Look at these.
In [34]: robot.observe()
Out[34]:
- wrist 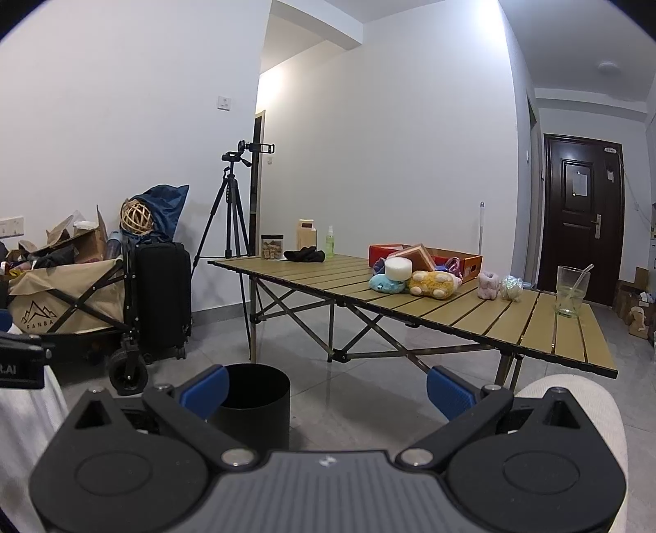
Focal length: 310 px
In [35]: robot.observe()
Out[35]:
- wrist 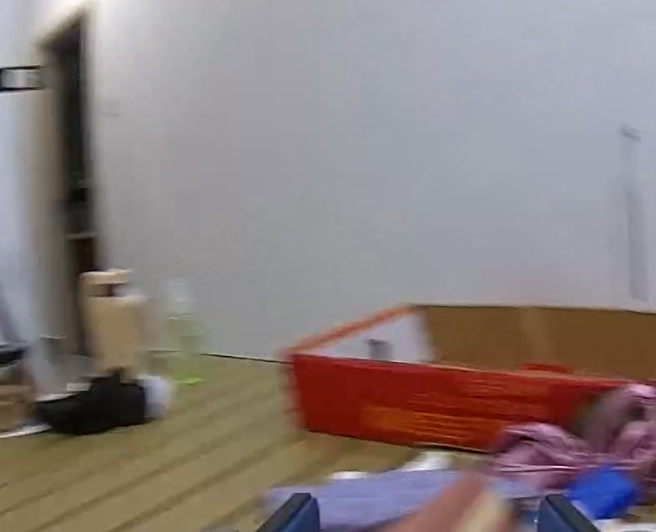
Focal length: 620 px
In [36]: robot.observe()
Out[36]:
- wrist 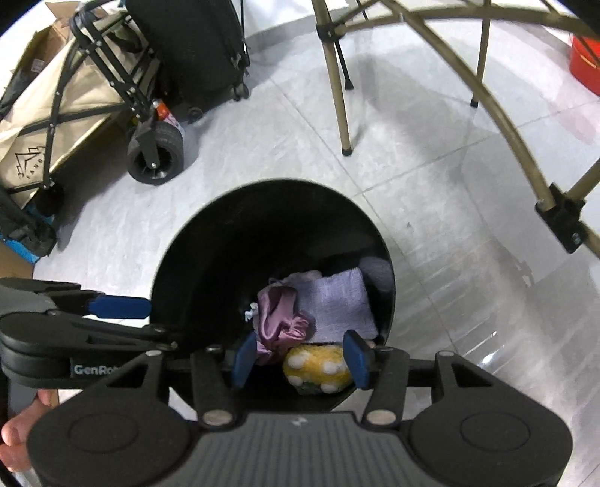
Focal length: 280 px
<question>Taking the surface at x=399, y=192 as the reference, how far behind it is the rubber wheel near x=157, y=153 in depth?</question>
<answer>About 9 centimeters.</answer>
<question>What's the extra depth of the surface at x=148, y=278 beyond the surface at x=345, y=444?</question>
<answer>About 56 centimeters.</answer>
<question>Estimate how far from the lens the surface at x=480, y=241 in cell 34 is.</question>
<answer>About 187 centimeters.</answer>
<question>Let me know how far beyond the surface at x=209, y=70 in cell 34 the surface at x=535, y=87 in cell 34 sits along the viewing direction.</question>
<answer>About 119 centimeters.</answer>
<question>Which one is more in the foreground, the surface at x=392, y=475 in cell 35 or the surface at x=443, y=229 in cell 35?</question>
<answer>The surface at x=392, y=475 in cell 35.</answer>
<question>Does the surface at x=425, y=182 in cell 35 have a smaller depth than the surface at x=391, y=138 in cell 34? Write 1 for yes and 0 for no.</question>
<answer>1</answer>
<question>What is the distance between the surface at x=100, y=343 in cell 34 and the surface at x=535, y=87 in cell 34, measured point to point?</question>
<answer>About 504 centimeters.</answer>
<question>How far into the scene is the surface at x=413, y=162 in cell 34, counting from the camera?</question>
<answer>About 211 centimeters.</answer>
